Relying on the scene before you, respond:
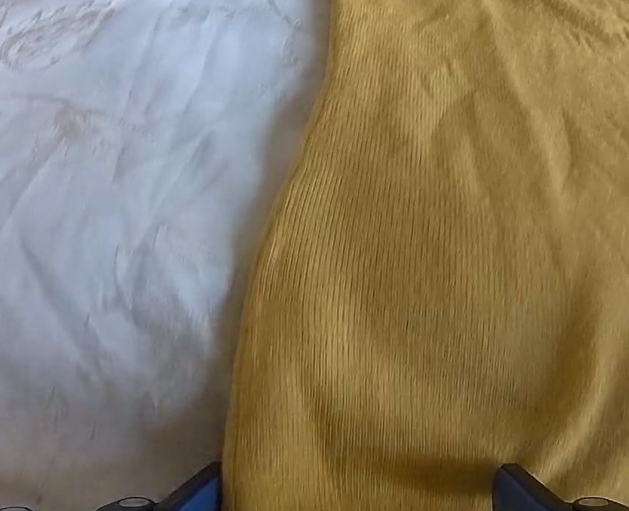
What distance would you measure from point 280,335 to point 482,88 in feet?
0.461

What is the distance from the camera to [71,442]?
132 millimetres

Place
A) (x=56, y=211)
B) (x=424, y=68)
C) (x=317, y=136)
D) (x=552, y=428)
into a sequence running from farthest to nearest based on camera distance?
(x=424, y=68) > (x=317, y=136) > (x=56, y=211) > (x=552, y=428)

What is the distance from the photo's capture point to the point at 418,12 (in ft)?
0.826

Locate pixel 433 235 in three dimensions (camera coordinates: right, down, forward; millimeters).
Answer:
(35, -6, 162)

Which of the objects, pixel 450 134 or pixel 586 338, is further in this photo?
pixel 450 134

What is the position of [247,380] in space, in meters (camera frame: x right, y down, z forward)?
(-0.017, 0.031, 0.134)

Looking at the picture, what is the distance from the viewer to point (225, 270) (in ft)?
0.506

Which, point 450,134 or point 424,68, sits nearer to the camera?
point 450,134

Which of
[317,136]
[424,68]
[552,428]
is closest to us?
[552,428]

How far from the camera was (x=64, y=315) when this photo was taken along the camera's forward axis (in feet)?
0.464

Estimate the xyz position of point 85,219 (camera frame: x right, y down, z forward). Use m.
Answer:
(-0.068, -0.013, 0.156)

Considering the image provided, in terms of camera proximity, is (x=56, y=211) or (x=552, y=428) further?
(x=56, y=211)

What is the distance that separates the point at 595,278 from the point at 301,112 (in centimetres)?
12.0

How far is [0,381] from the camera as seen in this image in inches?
5.30

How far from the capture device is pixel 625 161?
0.655ft

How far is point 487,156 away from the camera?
188 mm

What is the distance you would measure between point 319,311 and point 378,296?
0.017m

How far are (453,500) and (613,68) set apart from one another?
22.8 cm

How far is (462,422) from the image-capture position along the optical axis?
0.437ft

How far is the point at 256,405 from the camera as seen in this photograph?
132 millimetres

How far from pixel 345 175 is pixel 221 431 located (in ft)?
0.285

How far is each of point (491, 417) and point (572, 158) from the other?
11.4cm
